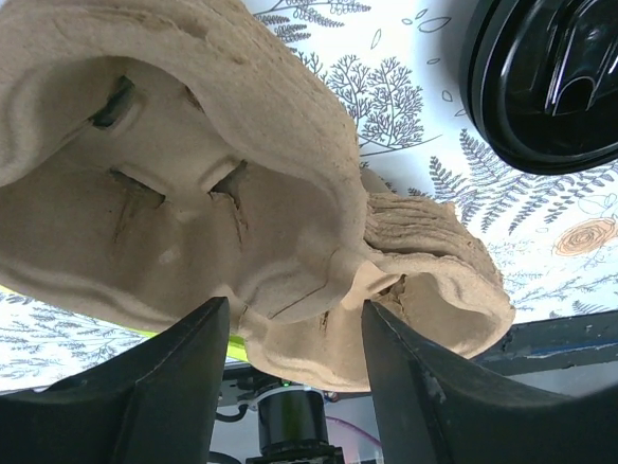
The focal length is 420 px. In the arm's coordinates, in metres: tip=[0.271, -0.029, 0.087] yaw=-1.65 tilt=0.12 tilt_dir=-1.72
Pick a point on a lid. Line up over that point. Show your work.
Lid: pixel (552, 78)
Where the gripper would land: (294, 308)
Offset right in the image ≈ 0.098 m
Offset up in the image ≈ 0.054 m
Image right, in the arm's axes = (cos(yaw), sin(yaw)) = (cos(-1.65), sin(-1.65)) = (-0.079, -0.997)
Image up, in the arm's axes = (-sin(yaw), cos(yaw)) = (0.997, -0.079)
Move = offset right · image right + offset up · image up = 0.098 · (-0.079, -0.997) + 0.054 · (0.997, -0.079) = (0.046, -0.102) m
Target = tip + move = (0.271, -0.029) + (0.046, -0.102) = (0.317, -0.131) m
Length of the move = √(0.046² + (-0.102)²) = 0.112 m
Lined up to begin with (within 0.02 m)? 0.112 ≥ 0.02, so no
